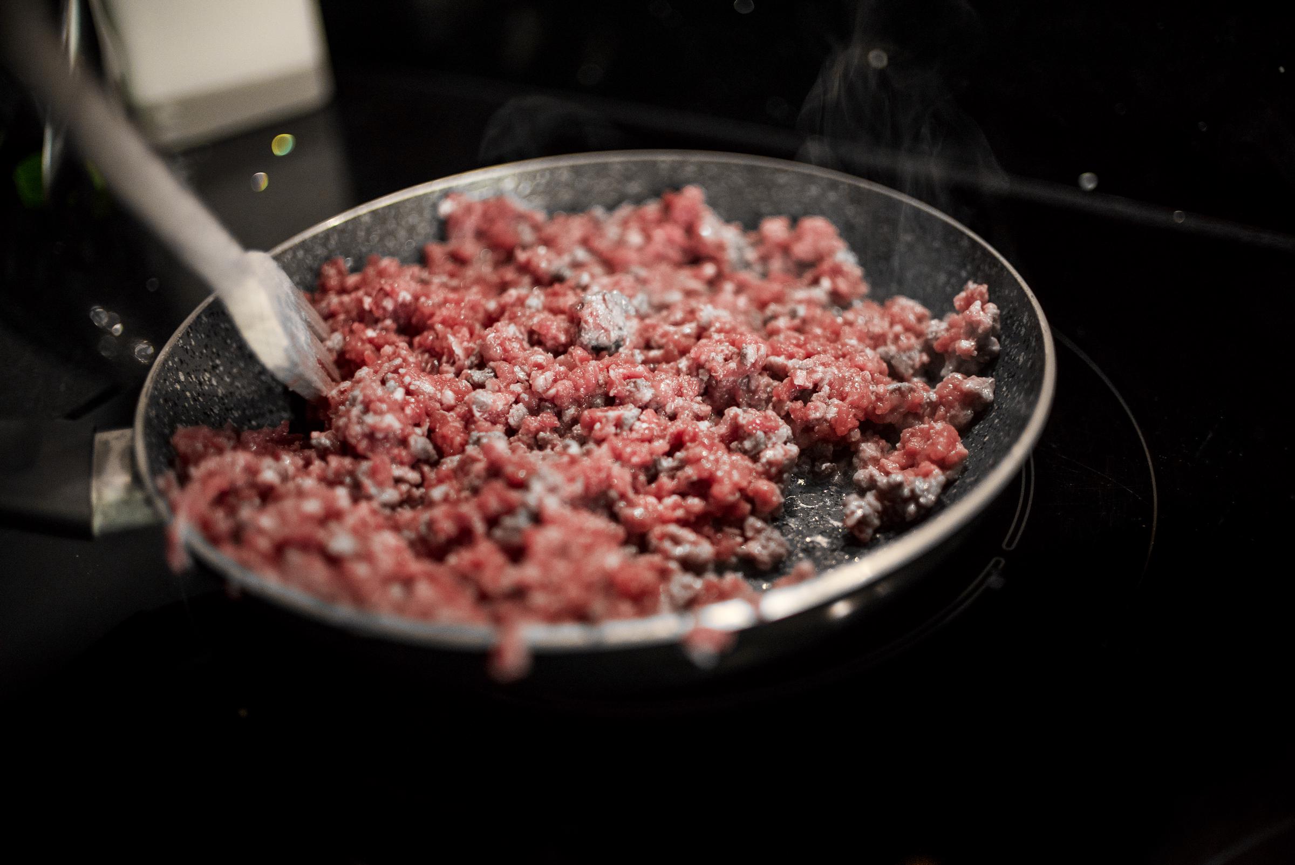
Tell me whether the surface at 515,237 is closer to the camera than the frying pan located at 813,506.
no
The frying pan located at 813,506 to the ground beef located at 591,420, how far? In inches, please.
2.8 in
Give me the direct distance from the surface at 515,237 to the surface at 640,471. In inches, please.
5.5 in
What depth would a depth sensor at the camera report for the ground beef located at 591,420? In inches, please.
11.2 in
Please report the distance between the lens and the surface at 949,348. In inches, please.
12.2 in
